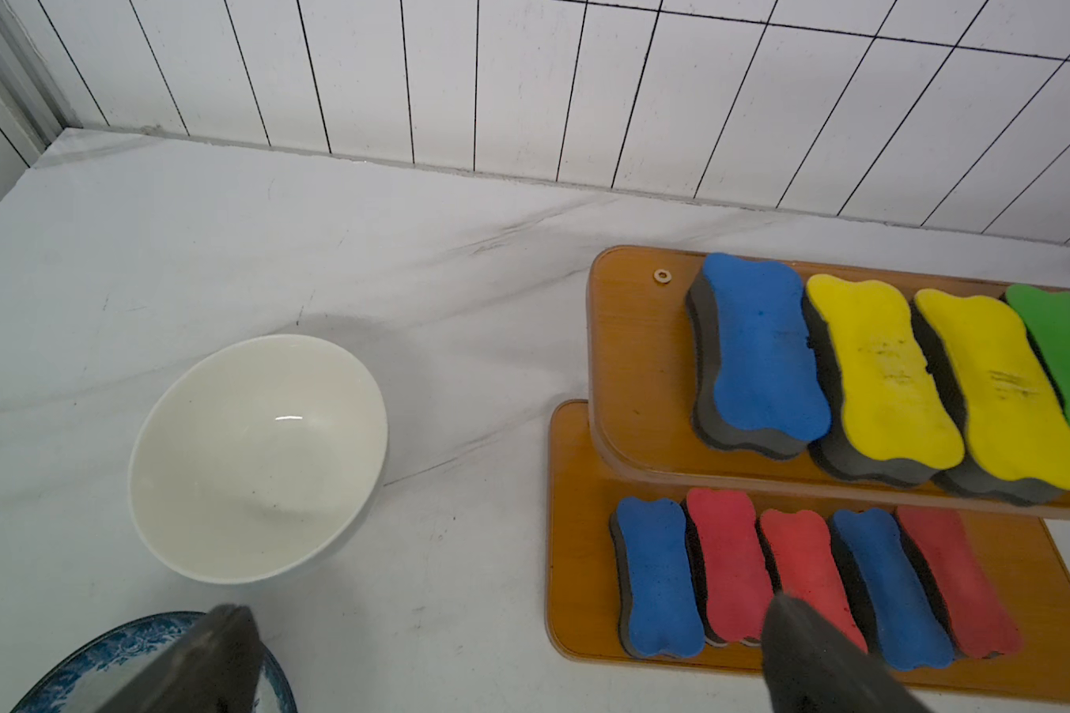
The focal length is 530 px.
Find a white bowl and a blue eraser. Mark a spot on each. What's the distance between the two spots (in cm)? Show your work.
White bowl: pixel (264, 438), depth: about 30.9 cm
Blue eraser: pixel (659, 609), depth: about 25.4 cm
Gap across the image: about 22.1 cm
Depth gap = 30.9 - 25.4 = 5.5 cm
Distance = sqrt(gap across the image^2 + depth gap^2) = sqrt(22.1^2 + 5.5^2) = 22.8 cm
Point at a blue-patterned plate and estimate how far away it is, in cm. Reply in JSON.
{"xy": [116, 655], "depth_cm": 21.9}
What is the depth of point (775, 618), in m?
0.089
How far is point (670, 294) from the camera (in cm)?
21.6
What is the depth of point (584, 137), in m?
0.454
